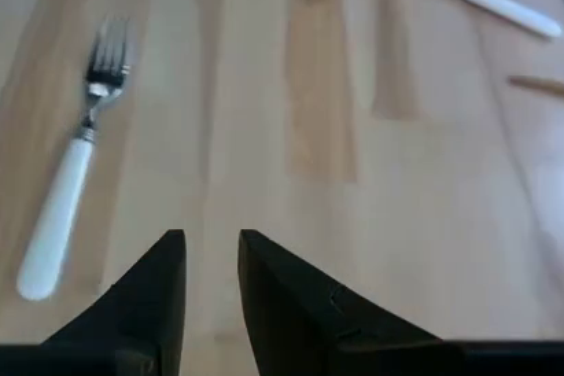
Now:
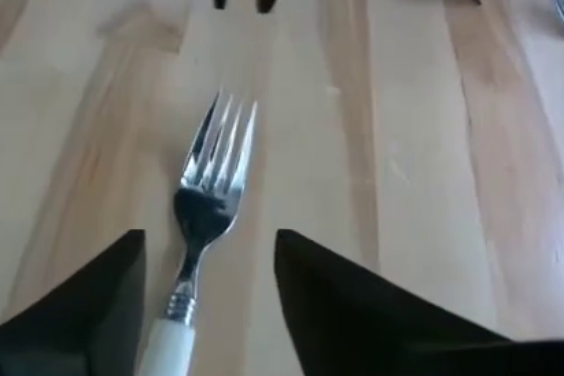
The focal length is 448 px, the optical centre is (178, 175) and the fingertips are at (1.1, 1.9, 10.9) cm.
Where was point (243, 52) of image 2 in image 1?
out of view
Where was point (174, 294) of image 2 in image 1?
[81, 128]
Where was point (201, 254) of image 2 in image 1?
[98, 108]
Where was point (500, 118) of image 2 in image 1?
[311, 23]
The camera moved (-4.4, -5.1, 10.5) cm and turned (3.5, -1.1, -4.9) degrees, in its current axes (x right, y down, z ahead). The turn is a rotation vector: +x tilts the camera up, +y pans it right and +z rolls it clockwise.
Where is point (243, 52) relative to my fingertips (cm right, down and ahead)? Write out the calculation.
Match in image 1: out of view, so can't triangulate
Estimated depth ~ 20.4 cm
Right of the camera = (x - centre x) * depth / focal length = (243 - 178) * 20.4 / 448 = 3.0 cm
Down from the camera = (y - centre y) * depth / focal length = (52 - 175) * 20.4 / 448 = -5.6 cm
Offset = (right, down, depth) - fingertips = (3.0, -5.6, 20.4) - (1.1, 1.9, 10.9) = (1.9, -7.5, 9.5) cm
Would the fingertips close on that exact spot? no
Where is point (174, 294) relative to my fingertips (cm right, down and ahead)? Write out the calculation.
Match in image 1: (81, 128)
Lens distortion: small
Without the rotation = (81, 128) rotated by (-3.5, 1.1, 4.9) degrees = (94, 148)
Disparity in y = 148 - 294 = -146 px
Pixels from centre = 148 - 175 = -27 px
Depth = (focal length * move down - pixels from centre * move ahead) / disparity = (448 * (-5.1) - (-27) * 10.5) / (-146) = (-2284.8 - (-283.5)) / (-146) = -2001.3 / (-146) = 13.7 cm
Right of the camera = (x - centre x) * depth / focal length = (174 - 178) * 13.7 / 448 = -0.1 cm
Down from the camera = (y - centre y) * depth / focal length = (294 - 175) * 13.7 / 448 = 3.6 cm
Offset = (right, down, depth) - fingertips = (-0.1, 3.6, 13.7) - (1.1, 1.9, 10.9) = (-1.2, 1.7, 2.8) cm
Would the fingertips close on that exact spot? no
